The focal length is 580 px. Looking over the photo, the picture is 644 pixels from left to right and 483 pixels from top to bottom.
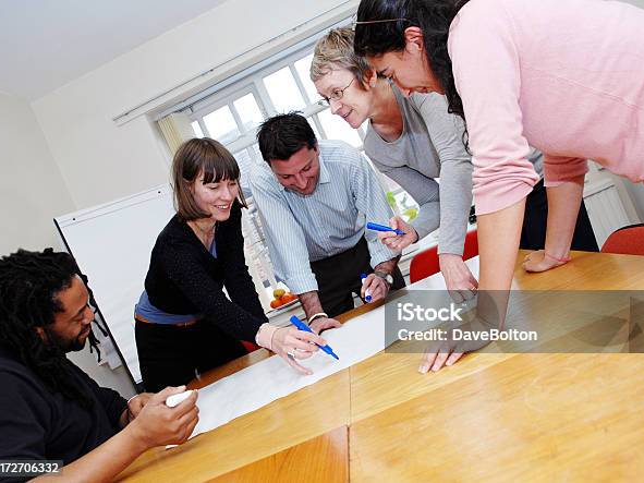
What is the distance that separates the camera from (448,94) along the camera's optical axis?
3.54 ft

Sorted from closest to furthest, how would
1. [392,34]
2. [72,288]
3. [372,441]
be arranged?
[372,441], [392,34], [72,288]

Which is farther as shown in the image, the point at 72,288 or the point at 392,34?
the point at 72,288

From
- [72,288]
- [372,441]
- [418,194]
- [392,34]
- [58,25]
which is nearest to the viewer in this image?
[372,441]

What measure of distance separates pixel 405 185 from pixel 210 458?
4.13ft

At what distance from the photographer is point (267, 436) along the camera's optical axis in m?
1.04

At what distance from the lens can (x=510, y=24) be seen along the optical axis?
0.90 m

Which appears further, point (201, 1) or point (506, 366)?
point (201, 1)

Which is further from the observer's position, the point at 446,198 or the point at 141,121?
the point at 141,121

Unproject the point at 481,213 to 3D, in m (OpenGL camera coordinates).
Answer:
(0.27, 0.05, -0.96)

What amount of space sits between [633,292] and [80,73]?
4043 millimetres

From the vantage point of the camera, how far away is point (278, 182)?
7.15ft

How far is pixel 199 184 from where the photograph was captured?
185 cm

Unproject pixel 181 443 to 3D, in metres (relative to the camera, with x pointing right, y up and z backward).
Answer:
(-0.29, -0.41, -1.19)

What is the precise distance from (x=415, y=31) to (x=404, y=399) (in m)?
0.63

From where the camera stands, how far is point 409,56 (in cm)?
107

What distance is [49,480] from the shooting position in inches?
41.2

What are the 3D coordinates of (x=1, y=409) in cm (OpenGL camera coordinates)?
(-59, -31, -107)

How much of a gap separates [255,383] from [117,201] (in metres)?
2.56

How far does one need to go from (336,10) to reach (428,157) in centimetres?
244

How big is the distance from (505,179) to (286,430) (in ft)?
1.87

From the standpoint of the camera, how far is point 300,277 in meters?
2.05

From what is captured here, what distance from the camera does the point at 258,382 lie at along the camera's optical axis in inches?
57.8
